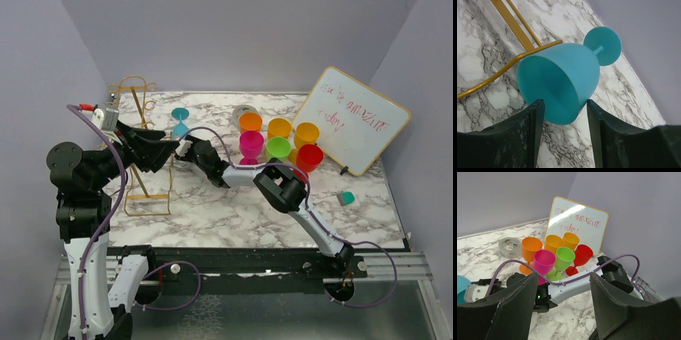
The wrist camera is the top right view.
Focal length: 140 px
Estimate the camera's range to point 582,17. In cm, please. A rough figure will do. 34 cm
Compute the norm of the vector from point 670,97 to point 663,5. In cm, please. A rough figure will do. 24 cm
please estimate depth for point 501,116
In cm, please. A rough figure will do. 15 cm
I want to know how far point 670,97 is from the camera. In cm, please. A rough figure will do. 38 cm
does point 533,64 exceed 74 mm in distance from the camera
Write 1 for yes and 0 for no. 1
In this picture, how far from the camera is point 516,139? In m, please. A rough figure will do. 0.07 m
